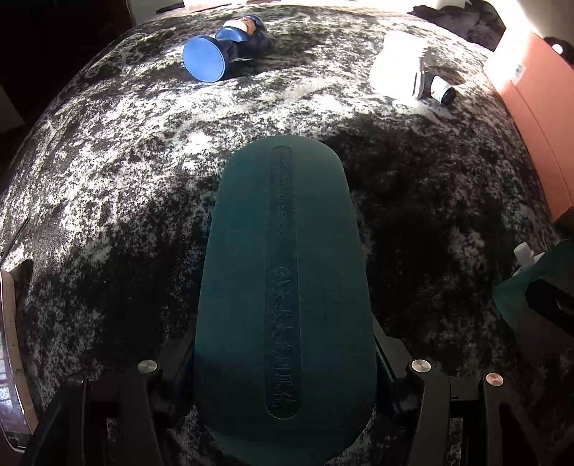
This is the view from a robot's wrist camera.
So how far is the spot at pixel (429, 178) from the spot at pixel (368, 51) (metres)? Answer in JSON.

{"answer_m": 0.21}

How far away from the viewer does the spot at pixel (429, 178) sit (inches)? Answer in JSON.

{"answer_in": 6}

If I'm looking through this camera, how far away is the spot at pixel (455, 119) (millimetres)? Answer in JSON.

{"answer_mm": 201}

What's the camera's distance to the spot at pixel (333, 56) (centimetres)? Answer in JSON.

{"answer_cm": 23}

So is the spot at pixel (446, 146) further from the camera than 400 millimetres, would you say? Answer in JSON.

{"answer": false}

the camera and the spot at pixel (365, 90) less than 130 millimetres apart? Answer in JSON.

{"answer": false}

